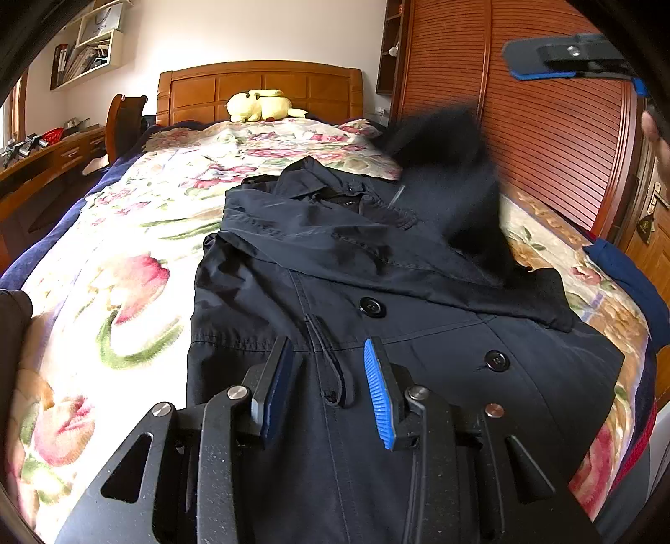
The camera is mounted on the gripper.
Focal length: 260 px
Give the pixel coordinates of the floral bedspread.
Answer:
(x=137, y=234)
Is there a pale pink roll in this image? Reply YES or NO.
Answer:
NO
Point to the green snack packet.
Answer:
This image doesn't seem to have a green snack packet in it.
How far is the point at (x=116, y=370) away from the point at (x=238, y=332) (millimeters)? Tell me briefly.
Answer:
About 119 millimetres.
